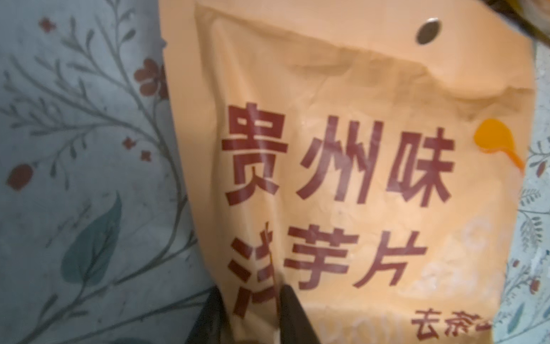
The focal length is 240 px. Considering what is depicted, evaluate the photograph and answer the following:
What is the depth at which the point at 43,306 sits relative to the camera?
73mm

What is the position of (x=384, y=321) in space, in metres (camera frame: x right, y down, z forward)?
(0.048, 0.062, 0.114)

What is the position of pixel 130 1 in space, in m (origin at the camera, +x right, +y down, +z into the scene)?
(-0.046, -0.051, 0.070)

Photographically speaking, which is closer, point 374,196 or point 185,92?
point 185,92

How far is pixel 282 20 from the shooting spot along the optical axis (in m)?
0.078

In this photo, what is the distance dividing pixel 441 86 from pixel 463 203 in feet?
0.147

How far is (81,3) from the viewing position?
0.214 ft

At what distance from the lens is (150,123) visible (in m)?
0.078

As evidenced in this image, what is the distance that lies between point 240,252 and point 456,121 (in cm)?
9.4

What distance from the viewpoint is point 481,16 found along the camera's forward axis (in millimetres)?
101

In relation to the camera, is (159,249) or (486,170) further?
(486,170)

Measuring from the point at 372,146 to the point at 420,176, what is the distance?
0.076 feet

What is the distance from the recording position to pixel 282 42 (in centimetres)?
7.8

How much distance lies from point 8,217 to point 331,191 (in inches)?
4.16

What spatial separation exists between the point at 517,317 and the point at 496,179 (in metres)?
0.146

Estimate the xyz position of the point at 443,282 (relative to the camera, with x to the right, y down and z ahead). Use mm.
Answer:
(72, 45, 113)

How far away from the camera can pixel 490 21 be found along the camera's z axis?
0.103 m

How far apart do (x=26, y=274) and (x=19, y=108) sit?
0.162 ft

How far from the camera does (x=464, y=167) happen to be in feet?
0.336

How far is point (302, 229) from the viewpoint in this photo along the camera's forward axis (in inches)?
3.58
